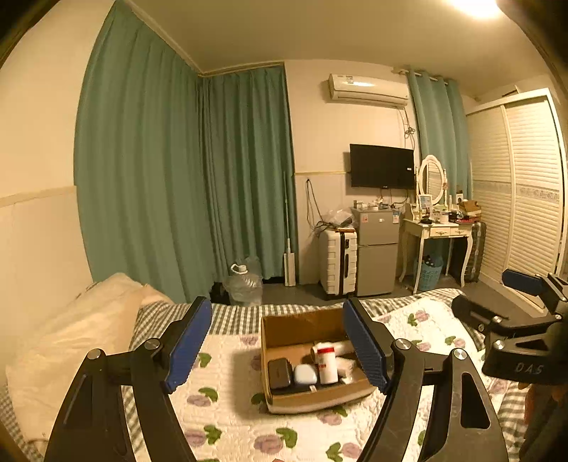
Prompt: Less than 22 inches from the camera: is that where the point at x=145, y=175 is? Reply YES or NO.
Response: NO

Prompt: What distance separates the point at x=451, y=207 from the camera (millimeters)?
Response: ~1765 millimeters

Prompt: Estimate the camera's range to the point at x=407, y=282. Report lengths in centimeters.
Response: ~200.5 centimeters

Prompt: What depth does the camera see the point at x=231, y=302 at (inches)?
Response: ~67.2 inches

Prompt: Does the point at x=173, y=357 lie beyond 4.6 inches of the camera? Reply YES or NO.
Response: NO

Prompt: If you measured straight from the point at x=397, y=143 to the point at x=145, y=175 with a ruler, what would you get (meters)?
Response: ~2.292 meters

